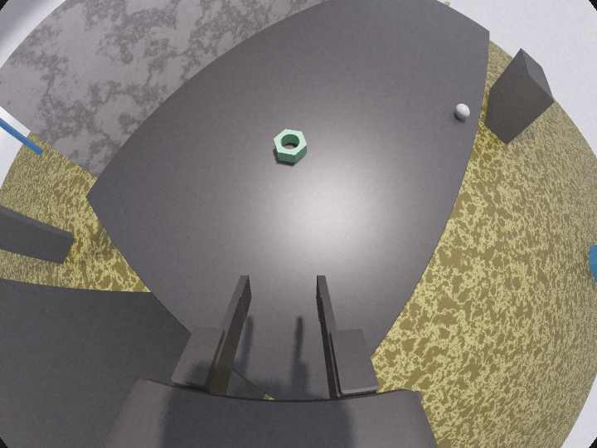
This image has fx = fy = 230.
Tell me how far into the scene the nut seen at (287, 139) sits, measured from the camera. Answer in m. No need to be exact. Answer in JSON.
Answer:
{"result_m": 0.30}
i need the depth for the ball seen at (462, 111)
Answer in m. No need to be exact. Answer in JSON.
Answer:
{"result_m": 0.30}
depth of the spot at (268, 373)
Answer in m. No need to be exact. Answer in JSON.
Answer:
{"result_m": 0.23}
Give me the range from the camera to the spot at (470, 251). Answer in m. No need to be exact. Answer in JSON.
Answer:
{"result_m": 1.05}
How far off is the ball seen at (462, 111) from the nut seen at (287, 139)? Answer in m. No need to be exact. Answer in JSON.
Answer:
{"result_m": 0.32}
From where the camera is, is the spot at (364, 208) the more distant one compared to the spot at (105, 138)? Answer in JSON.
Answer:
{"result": false}
